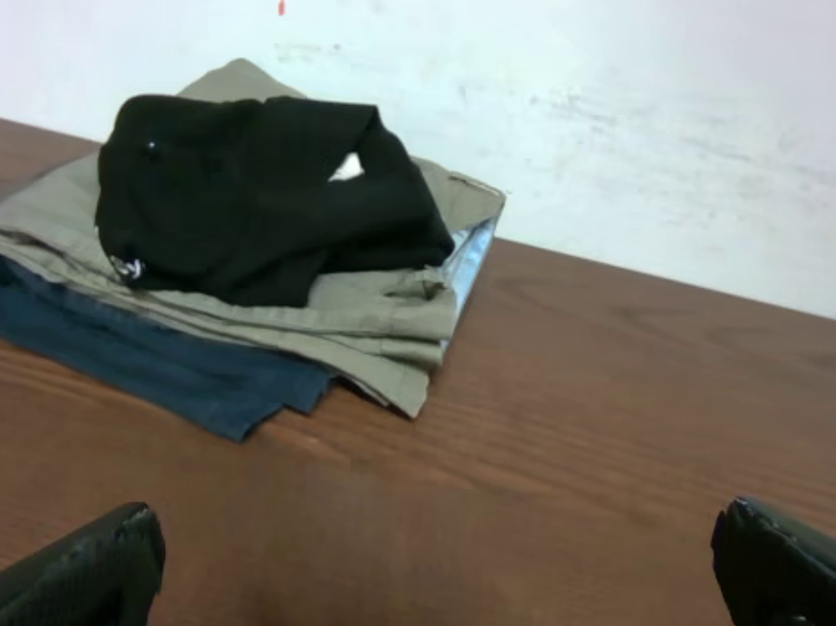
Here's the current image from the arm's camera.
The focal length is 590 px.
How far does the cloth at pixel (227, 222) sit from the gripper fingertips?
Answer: The cloth at pixel (227, 222) sits 28 cm from the gripper's fingertips.
